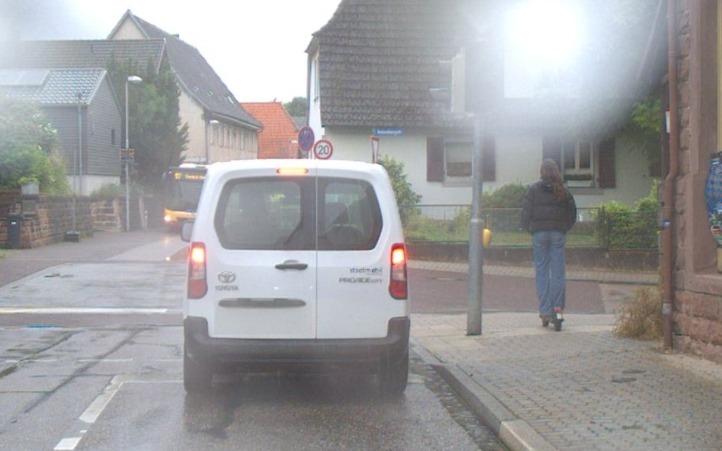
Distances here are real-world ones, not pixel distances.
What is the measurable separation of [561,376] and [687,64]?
3179 millimetres

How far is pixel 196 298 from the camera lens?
9655 mm

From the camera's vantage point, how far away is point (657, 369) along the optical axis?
1044 cm

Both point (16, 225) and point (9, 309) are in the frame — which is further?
point (16, 225)

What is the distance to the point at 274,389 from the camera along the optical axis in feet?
32.4

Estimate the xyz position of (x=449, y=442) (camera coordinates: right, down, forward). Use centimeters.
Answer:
(57, 132, 827)

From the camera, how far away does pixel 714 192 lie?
36.9 ft

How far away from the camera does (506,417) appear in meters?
8.72

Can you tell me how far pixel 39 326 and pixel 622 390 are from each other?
896 centimetres

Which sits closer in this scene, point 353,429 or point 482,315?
point 353,429

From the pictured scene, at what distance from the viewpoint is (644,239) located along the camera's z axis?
1101 inches

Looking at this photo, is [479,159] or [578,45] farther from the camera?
[479,159]

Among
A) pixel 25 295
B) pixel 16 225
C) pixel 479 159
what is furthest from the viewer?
pixel 479 159

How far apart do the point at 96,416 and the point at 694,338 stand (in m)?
5.36

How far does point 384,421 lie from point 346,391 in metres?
0.61

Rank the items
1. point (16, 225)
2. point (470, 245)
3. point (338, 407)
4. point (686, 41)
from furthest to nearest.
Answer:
point (16, 225)
point (470, 245)
point (686, 41)
point (338, 407)

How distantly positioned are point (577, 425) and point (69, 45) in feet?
214

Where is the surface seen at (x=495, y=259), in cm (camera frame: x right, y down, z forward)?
(297, 71, 2844)

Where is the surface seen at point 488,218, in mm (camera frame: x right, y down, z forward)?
(3537, -189, 35674)

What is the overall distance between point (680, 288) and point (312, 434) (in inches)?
187

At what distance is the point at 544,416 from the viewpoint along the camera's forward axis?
8541mm

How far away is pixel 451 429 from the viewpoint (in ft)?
28.9

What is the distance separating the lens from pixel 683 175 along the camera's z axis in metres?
11.7
